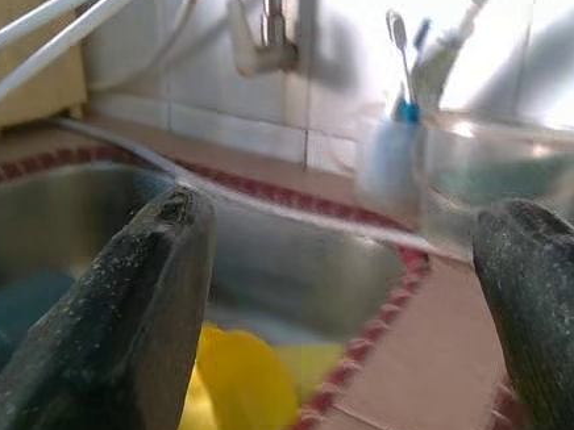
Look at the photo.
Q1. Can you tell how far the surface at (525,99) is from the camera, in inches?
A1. roughly 16.3 inches

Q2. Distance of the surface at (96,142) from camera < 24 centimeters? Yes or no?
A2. no

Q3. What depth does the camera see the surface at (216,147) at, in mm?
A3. roughly 588 millimeters

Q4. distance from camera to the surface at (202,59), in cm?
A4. roughly 57.4 centimeters

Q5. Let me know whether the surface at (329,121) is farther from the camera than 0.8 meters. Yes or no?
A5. no

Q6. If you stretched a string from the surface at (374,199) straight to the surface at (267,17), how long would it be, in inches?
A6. roughly 7.5 inches

